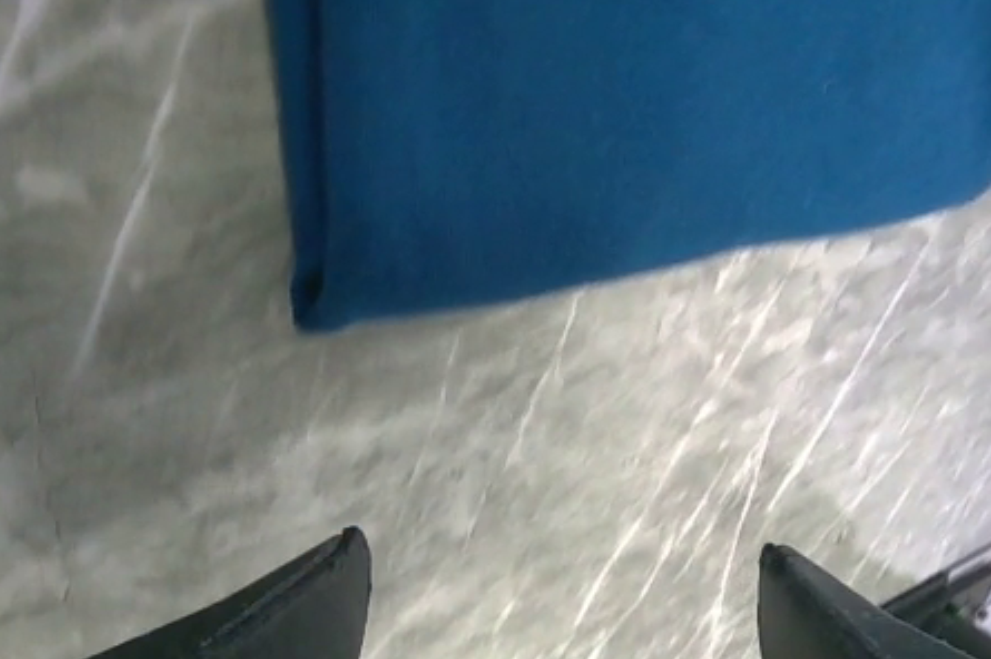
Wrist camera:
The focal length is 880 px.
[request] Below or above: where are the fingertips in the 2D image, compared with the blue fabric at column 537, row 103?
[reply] below
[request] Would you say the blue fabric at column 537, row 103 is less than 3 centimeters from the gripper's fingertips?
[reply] no
